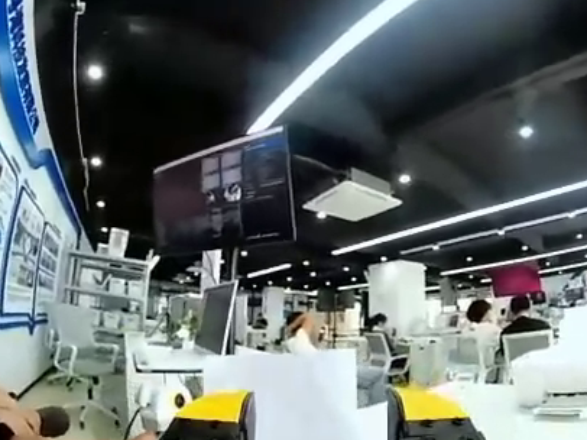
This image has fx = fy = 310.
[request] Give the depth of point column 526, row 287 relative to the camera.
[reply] Approx. 2.35m.
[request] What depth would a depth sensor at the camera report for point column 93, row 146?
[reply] Approx. 3.11m.
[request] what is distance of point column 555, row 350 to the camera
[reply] Approx. 0.61m.
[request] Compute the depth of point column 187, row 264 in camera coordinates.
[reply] Approx. 5.08m.
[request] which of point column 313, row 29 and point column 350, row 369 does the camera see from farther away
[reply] Point column 313, row 29.
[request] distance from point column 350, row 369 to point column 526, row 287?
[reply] Approx. 3.09m.
